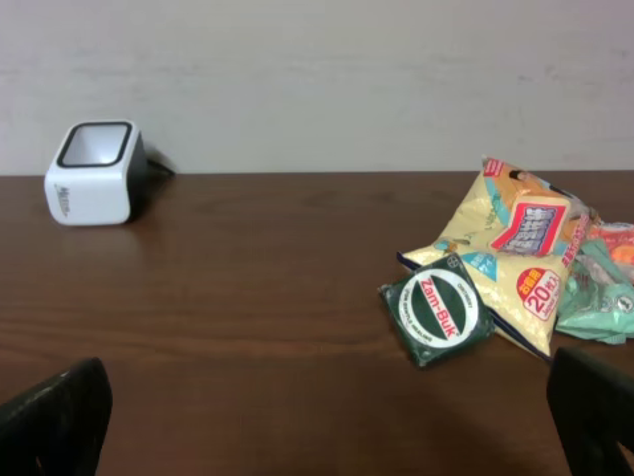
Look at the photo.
What distance along the pointing axis separates the jaws from the teal packet near column 435, row 305 in cm? Format: JSON
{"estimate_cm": 18.9}

How far does the yellow snack packet near column 515, row 232 sit from the gripper fingertips in cm? Format: JSON
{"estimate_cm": 35.4}

quick check: the teal packet near column 435, row 305 left or right of the tool tip
Format: JSON
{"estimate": "right"}

